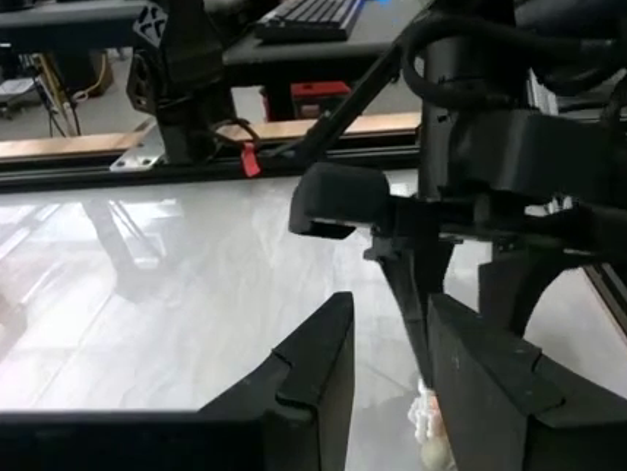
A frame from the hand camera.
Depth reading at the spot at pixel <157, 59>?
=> Looks like 456 mm.
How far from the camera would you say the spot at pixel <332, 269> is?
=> Close to 368 mm.
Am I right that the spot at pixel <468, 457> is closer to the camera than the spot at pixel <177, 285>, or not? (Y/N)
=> Y
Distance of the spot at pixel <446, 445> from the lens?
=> Depth: 224 mm.
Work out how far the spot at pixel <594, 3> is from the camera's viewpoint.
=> The depth is 176 mm.
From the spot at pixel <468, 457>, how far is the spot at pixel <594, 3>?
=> Somewhere around 182 mm.
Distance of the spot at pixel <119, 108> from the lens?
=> Somewhere near 3602 mm.
